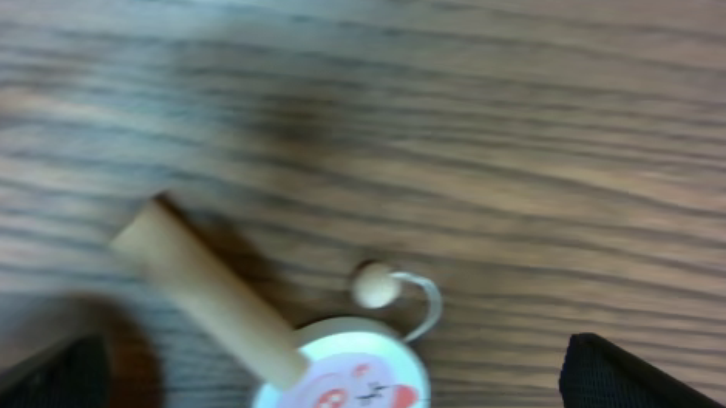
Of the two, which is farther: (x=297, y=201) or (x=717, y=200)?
(x=717, y=200)

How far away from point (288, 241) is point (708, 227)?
0.130m

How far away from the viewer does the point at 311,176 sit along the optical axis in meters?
0.132

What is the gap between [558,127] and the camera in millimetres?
143

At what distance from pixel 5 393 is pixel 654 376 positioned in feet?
0.304

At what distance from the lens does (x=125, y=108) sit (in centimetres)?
11.8

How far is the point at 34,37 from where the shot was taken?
0.358 feet

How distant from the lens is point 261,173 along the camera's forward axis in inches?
5.07

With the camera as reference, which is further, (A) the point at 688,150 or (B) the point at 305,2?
(A) the point at 688,150

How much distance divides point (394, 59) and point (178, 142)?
0.194 feet

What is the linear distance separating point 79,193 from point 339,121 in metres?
0.068

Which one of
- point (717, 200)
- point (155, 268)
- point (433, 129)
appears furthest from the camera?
point (717, 200)

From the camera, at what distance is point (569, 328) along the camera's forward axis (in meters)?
0.161

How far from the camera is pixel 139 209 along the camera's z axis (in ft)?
0.408

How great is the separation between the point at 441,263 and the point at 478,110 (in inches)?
1.74

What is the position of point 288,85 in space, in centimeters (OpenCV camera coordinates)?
(-1.9, -3.0, 12.4)

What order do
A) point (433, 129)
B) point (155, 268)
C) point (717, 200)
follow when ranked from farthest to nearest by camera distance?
point (717, 200), point (433, 129), point (155, 268)

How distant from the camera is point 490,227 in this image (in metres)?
0.147

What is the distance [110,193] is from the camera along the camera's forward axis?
0.122 m

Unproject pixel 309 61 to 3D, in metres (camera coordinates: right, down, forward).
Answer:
(-0.013, -0.036, 0.124)

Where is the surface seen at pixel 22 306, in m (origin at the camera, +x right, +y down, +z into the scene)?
(-0.088, 0.027, 0.124)

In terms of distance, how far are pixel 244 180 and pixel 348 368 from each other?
0.189ft
